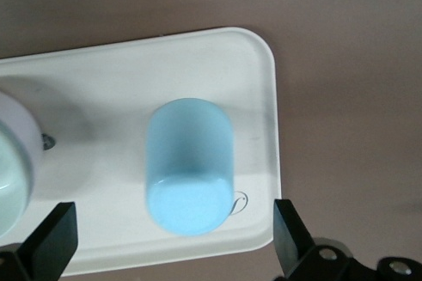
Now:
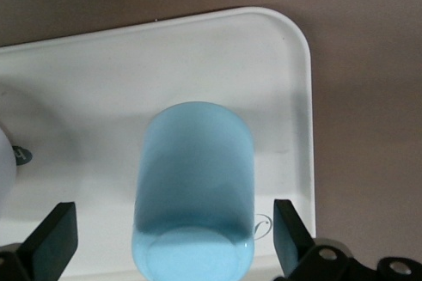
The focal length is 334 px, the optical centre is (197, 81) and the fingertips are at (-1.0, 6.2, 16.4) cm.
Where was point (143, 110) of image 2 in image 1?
[148, 104]
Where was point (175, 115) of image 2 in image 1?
[174, 108]
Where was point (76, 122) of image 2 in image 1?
[94, 113]
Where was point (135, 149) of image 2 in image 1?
[141, 136]
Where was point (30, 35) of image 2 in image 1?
[62, 45]
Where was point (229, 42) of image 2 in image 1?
[215, 53]
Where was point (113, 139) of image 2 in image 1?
[123, 127]
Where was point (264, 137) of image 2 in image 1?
[241, 126]
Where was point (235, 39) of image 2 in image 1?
[220, 50]
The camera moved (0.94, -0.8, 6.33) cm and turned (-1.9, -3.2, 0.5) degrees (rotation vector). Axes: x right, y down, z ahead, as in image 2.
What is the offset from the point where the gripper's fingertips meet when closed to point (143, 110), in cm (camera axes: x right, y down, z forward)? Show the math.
Same point in image 1: (148, 104)
Lens distortion: small
Without the rotation = (148, 104) rotated by (1.9, 3.2, -0.5) degrees = (167, 93)
Shift in x = 167 - 143 = 24 px
Pixels from centre = 167 - 197 = -30 px
Depth = (focal length · move right - pixels from centre · move ahead) / shift = (334 · 0.94 - (-30) · 6.33) / 24 = (313.96 - (-189.9)) / 24 = 503.86 / 24 = 21.0 cm
Right of the camera = (x - centre x) · depth / focal length = (143 - 197) · 21.0 / 334 = -3.4 cm
Down from the camera = (y - centre y) · depth / focal length = (110 - 81) · 21.0 / 334 = 1.8 cm
From the fingertips = (right, down, depth) - fingertips = (-3.4, 1.8, 21.0) - (-1.0, 6.2, 16.4) = (-2.4, -4.4, 4.6) cm
Between the fingers? no
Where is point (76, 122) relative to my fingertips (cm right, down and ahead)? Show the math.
Same point in image 1: (94, 113)
Lens distortion: small
Without the rotation = (94, 113) rotated by (1.9, 3.2, -0.5) degrees = (115, 102)
Shift in x = 115 - 76 = 39 px
Pixels from centre = 115 - 197 = -82 px
Depth = (focal length · move right - pixels from centre · move ahead) / shift = (334 · 0.94 - (-82) · 6.33) / 39 = (313.96 - (-519.06)) / 39 = 833.02 / 39 = 21.4 cm
Right of the camera = (x - centre x) · depth / focal length = (76 - 197) · 21.4 / 334 = -7.8 cm
Down from the camera = (y - centre y) · depth / focal length = (122 - 81) · 21.4 / 334 = 2.6 cm
From the fingertips = (right, down, depth) - fingertips = (-7.8, 2.6, 21.4) - (-1.0, 6.2, 16.4) = (-6.8, -3.6, 5.0) cm
Between the fingers? no
